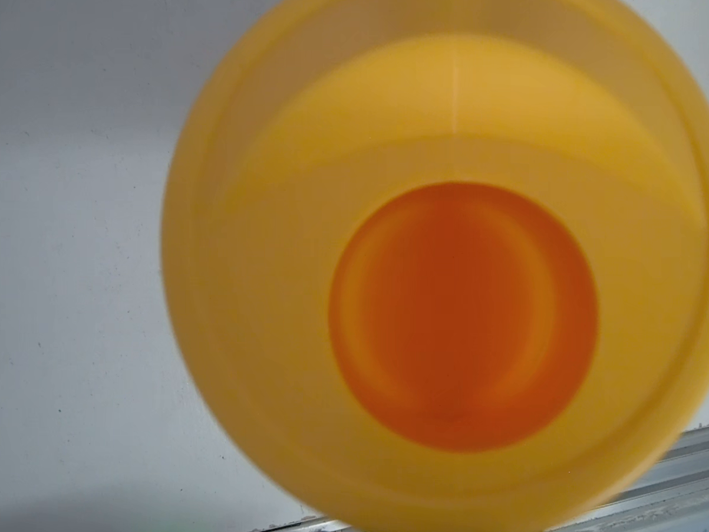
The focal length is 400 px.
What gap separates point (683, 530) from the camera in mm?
340

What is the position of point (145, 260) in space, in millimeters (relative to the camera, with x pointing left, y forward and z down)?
(124, 266, -3)

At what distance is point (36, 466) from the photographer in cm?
29.1

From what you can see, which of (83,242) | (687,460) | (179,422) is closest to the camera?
(83,242)

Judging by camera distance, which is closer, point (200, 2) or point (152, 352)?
point (200, 2)

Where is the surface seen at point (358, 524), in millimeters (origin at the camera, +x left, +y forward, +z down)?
(-1, 67, 39)

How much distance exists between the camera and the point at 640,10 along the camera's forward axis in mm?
247

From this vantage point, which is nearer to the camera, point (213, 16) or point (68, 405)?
point (213, 16)

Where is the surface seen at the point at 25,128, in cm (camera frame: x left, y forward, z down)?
(17.7, 24.6, -7.2)

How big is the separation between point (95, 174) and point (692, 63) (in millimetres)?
413

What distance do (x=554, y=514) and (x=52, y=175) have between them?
289mm

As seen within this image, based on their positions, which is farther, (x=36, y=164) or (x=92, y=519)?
(x=92, y=519)

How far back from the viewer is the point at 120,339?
0.276 m

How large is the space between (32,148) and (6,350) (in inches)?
4.46

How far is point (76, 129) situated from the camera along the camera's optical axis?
0.812 feet

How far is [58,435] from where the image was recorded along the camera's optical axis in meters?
0.287

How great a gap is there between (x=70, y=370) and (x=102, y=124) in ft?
0.466

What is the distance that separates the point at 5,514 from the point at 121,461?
73mm

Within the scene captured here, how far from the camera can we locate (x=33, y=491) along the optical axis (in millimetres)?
294

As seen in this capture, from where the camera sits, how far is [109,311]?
0.271 meters

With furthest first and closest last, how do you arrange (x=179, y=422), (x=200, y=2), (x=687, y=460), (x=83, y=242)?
(x=687, y=460), (x=179, y=422), (x=83, y=242), (x=200, y=2)

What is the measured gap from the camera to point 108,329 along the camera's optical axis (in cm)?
27.4

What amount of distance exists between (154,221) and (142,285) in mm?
38
